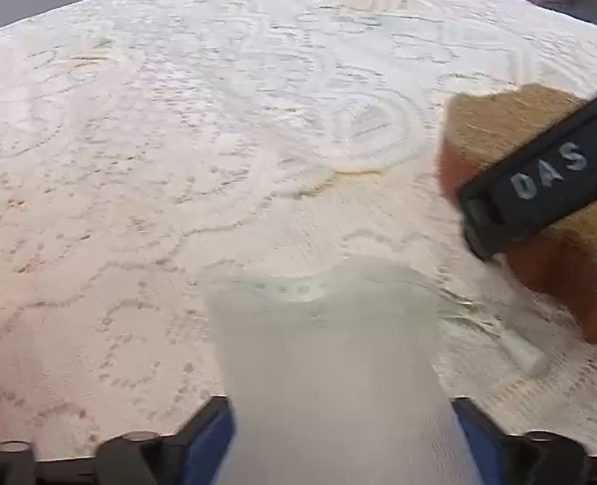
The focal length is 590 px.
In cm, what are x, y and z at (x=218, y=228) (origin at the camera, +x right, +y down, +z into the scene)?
(-3.0, -0.5, 21.8)

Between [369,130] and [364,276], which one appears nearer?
[364,276]

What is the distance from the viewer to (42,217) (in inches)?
9.08

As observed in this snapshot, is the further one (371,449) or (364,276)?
(364,276)

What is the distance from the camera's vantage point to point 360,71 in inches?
12.06

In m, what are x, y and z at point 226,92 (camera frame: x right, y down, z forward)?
(-0.038, -0.078, 0.296)

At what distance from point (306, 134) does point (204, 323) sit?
0.112 meters

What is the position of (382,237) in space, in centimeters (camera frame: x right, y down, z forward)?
(3.0, -0.2, 21.1)

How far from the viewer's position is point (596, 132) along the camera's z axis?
130 mm

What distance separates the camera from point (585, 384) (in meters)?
0.160

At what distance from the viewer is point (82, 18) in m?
0.397

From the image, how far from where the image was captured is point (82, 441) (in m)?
0.158

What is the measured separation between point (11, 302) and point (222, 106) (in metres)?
0.141

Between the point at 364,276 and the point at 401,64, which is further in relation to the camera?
the point at 401,64

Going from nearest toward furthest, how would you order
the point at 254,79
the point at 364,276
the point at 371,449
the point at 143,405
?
the point at 371,449, the point at 143,405, the point at 364,276, the point at 254,79

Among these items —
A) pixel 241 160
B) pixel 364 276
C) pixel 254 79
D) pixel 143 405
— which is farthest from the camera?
pixel 254 79

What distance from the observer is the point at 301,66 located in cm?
31.5

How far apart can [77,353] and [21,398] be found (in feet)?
0.080

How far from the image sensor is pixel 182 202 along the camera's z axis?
23.0cm

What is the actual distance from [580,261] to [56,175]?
218 millimetres

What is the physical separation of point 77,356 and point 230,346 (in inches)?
2.02

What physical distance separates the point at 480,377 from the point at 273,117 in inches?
6.41

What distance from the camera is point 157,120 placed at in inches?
10.99
